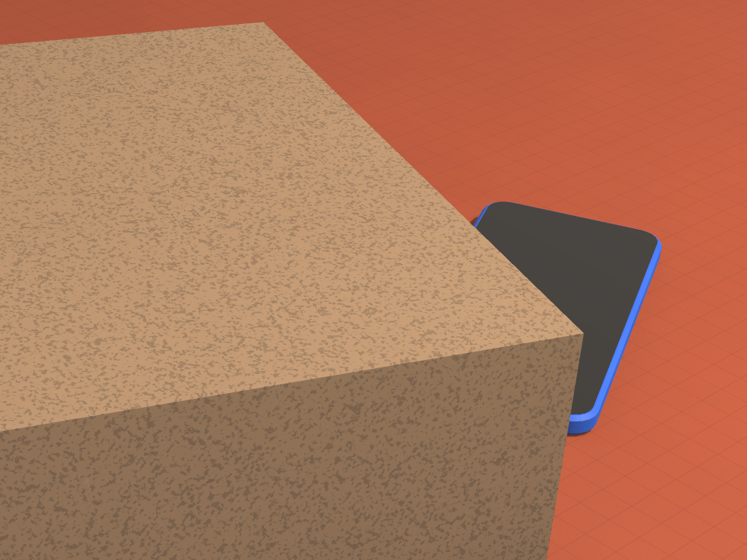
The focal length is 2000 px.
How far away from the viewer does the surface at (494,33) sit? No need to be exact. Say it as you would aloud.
One hundred two centimetres

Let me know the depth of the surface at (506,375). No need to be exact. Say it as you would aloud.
Fifty-five centimetres

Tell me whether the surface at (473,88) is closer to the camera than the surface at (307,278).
No

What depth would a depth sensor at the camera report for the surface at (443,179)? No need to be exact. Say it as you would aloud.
Eighty-seven centimetres

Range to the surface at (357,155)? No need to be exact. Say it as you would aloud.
Sixty-five centimetres

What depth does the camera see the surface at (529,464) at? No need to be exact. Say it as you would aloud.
Fifty-seven centimetres

